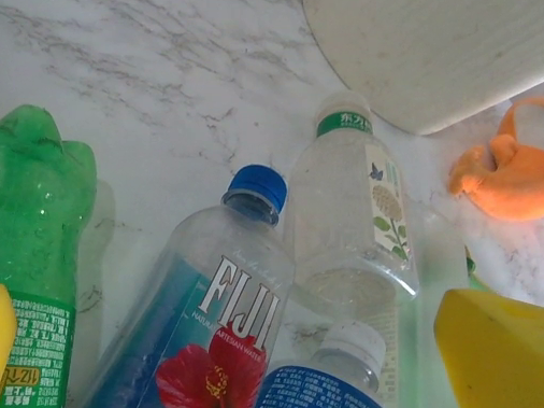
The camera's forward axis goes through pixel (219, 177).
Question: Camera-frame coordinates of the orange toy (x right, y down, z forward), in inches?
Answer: (11.7, 0.5, 16.0)

